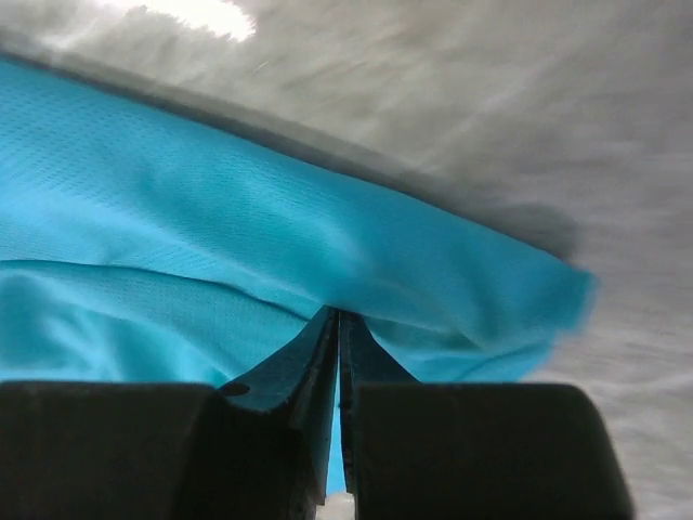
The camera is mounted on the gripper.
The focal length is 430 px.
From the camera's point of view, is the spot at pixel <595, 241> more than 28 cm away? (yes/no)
no
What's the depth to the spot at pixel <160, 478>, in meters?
approx. 0.030 m
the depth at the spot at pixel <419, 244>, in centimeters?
approx. 11.8 cm
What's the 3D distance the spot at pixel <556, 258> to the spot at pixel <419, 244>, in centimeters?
approx. 4.0 cm
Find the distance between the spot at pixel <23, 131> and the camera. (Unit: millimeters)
approx. 103 mm
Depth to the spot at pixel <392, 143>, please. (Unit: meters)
approx. 0.104 m
